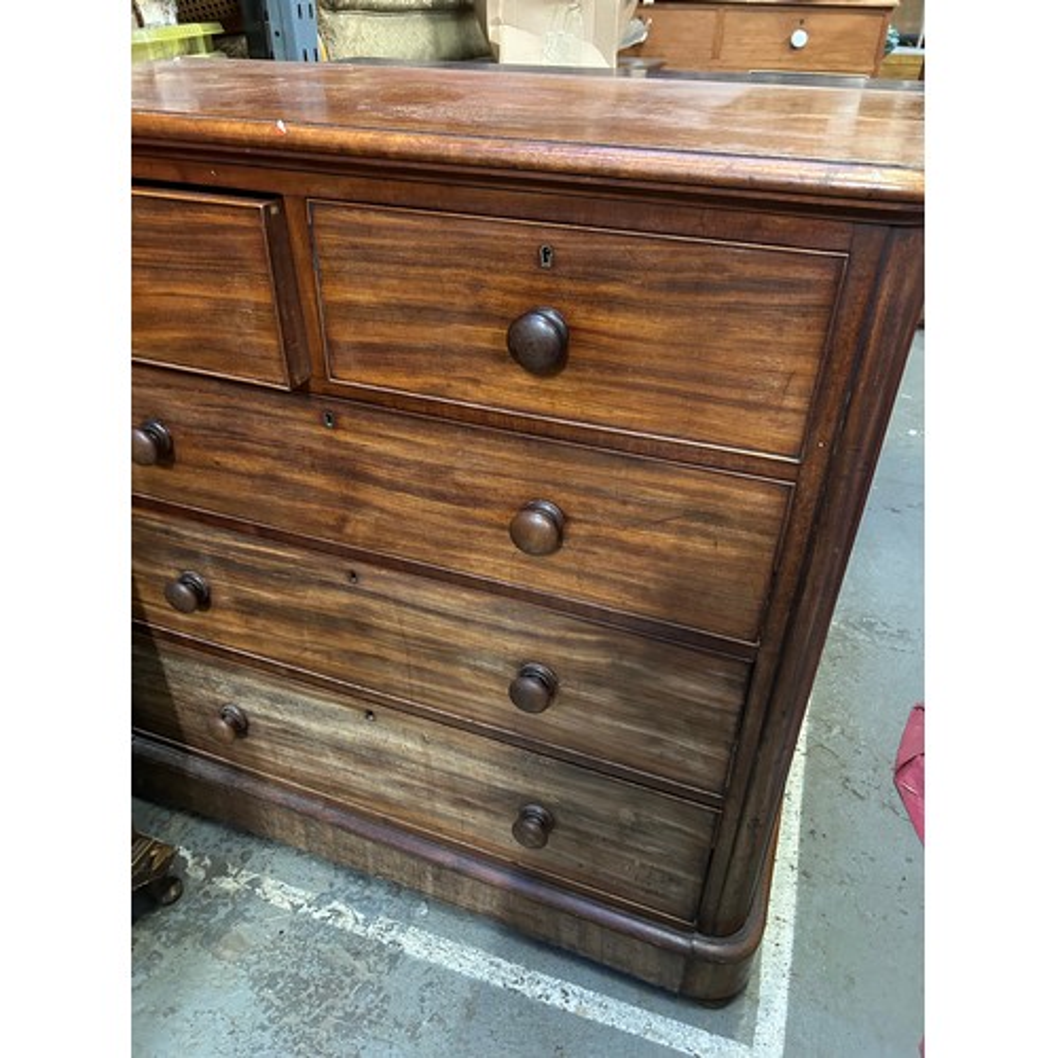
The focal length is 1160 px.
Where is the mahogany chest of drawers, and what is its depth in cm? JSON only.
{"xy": [506, 468], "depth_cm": 145.6}
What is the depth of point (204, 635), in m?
1.877
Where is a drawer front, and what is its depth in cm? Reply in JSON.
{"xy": [470, 502], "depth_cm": 150.6}
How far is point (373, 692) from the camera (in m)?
1.781
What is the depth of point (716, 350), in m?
1.283
